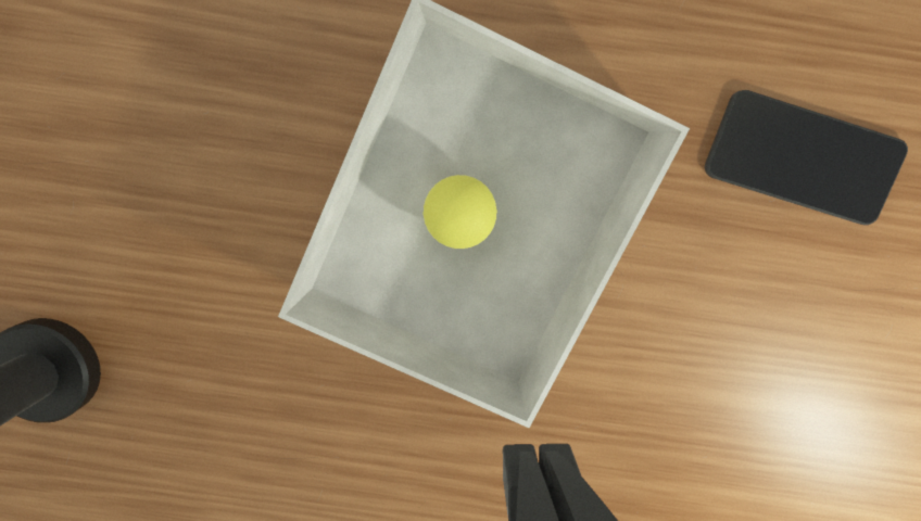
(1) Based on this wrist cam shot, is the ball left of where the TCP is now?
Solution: yes
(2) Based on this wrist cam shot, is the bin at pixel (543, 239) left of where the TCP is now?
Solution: no
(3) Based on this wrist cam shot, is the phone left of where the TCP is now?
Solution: no
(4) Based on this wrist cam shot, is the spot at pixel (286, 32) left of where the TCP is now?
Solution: yes
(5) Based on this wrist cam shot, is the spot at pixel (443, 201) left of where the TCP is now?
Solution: yes
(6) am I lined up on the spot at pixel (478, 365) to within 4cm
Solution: no
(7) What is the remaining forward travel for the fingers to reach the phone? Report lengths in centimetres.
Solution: 33.7cm
